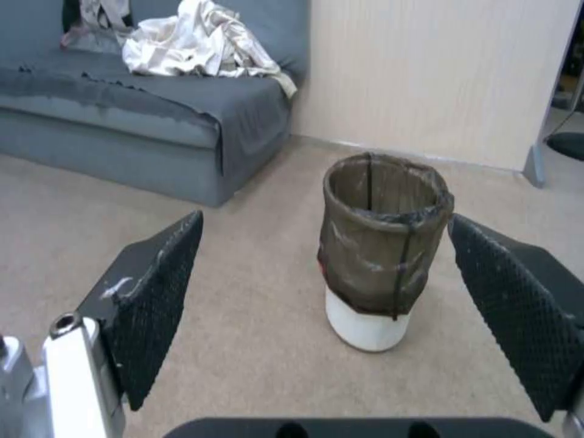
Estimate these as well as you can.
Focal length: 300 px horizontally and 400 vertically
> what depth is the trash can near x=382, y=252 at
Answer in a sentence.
Measured from the camera, the trash can near x=382, y=252 is 20.6 in away.
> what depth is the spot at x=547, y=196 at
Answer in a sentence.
Measured from the camera, the spot at x=547, y=196 is 48.8 in away.
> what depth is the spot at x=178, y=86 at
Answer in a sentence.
Measured from the camera, the spot at x=178, y=86 is 41.0 in away.
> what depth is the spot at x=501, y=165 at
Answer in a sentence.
Measured from the camera, the spot at x=501, y=165 is 56.2 in away.
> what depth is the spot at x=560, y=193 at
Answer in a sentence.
Measured from the camera, the spot at x=560, y=193 is 49.8 in away.
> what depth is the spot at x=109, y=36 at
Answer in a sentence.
Measured from the camera, the spot at x=109, y=36 is 62.5 in away.
